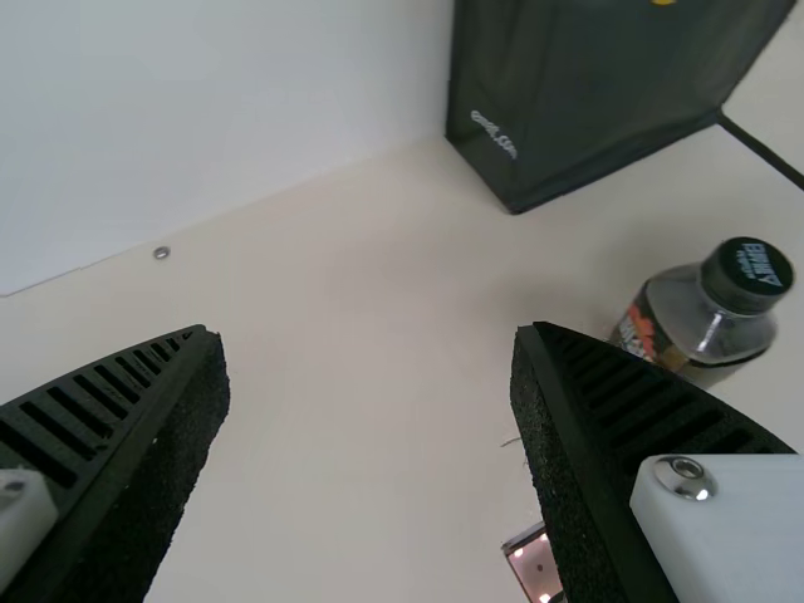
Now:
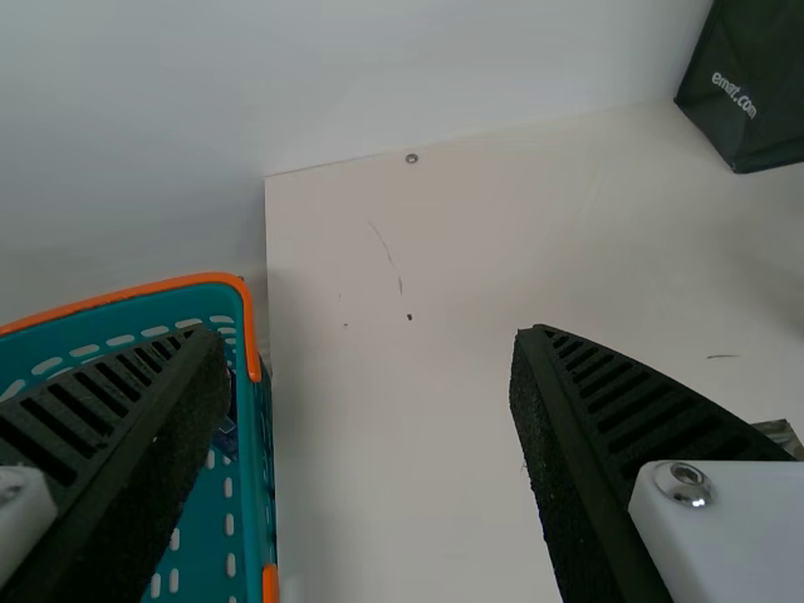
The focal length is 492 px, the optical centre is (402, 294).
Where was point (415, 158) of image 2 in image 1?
[165, 252]
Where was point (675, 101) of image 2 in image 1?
[445, 136]
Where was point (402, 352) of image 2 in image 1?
hidden
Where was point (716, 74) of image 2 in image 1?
[474, 112]
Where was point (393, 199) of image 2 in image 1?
[140, 312]
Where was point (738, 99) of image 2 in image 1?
[498, 139]
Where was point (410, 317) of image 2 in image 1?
hidden
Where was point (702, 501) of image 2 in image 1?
on the gripper
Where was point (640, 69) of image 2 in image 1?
[399, 111]
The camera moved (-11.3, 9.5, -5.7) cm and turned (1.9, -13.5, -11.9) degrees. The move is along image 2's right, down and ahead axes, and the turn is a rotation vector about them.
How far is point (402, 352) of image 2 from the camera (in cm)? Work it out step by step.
Match in image 1: hidden, so can't triangulate
Estimated depth ≈ 42.0 cm
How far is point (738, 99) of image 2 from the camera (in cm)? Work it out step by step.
Match in image 1: (498, 139)
Lens distortion: small
Corrected for the turn = (498, 139) rotated by (-1.9, 13.5, 11.9) degrees = (656, 182)
Disparity in y = 182 - 99 = 83 px
Pixels from centre = 182 - 294 = -112 px
Depth = (focal length × move down - pixels from centre × move ahead) / disparity = (492 × 9.5 - (-112) × (-5.7)) / 83 = (4674 - 638.4) / 83 = 4035.6 / 83 = 48.6 cm
